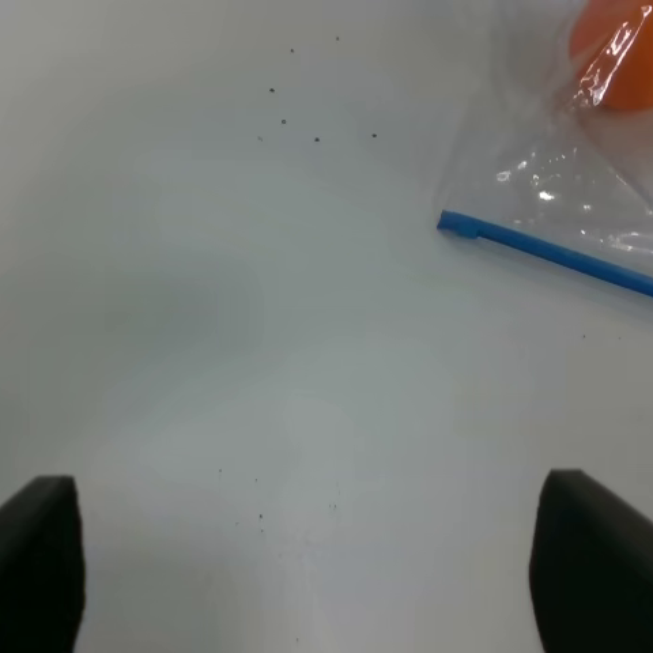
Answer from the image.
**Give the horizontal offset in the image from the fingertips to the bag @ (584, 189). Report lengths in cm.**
Right: 16.6 centimetres

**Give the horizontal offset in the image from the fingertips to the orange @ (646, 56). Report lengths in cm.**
Right: 20.5 centimetres

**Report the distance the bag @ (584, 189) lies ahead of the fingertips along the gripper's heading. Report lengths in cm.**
Approx. 35.9 centimetres

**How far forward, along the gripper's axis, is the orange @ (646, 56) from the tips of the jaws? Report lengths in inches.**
Approx. 15.6 inches

